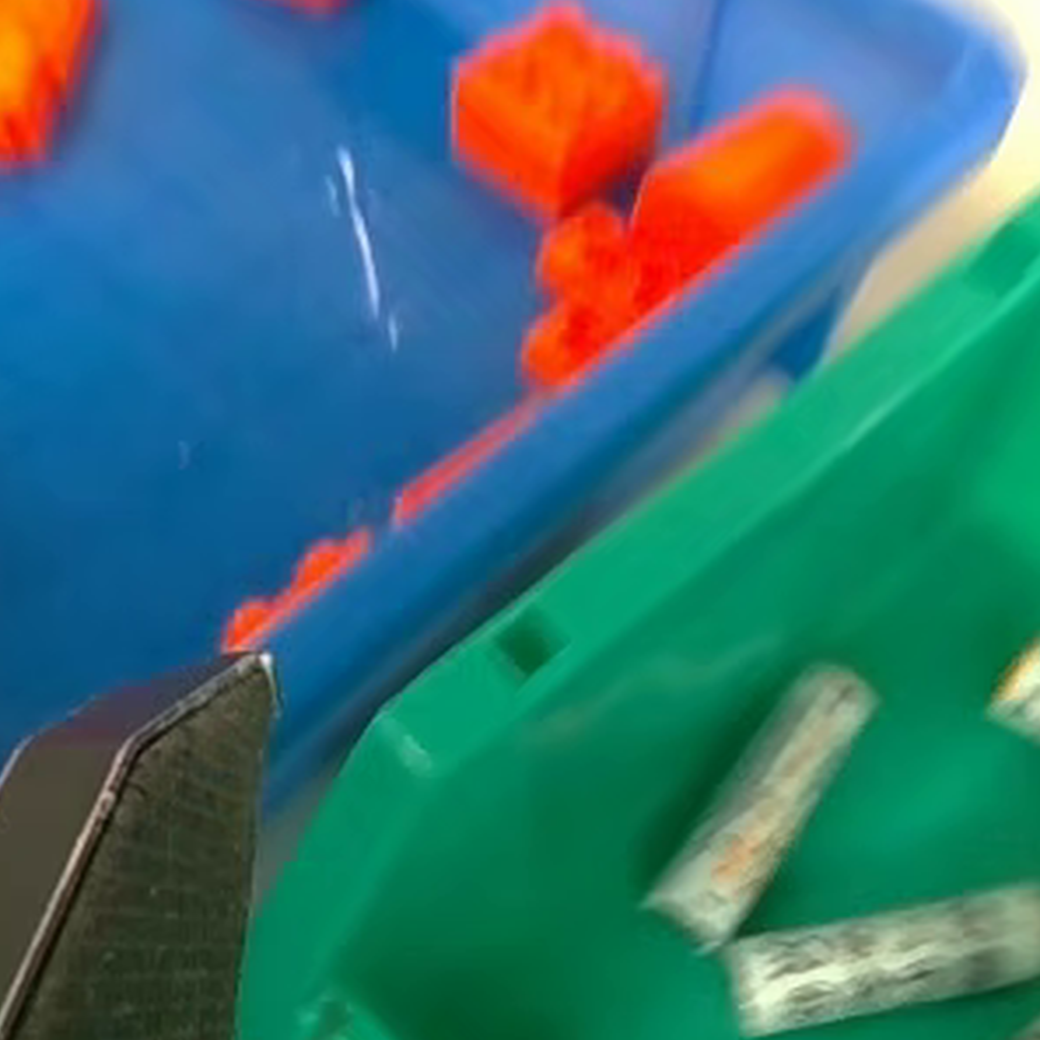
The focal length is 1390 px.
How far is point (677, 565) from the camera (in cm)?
15.6
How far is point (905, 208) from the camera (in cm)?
20.8
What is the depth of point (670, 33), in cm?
26.3
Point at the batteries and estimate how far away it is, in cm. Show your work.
Pixel: (898, 957)
Edges: (890, 911), (909, 1008)
Size in the image = √((909 - 890)² + (1008 - 911)²) = 99 px
Physical size ≈ 1.4 cm
Distance from the camera = focal length · physical size / size in the image = 1390 · 1.4 / 99 = 19.7 cm
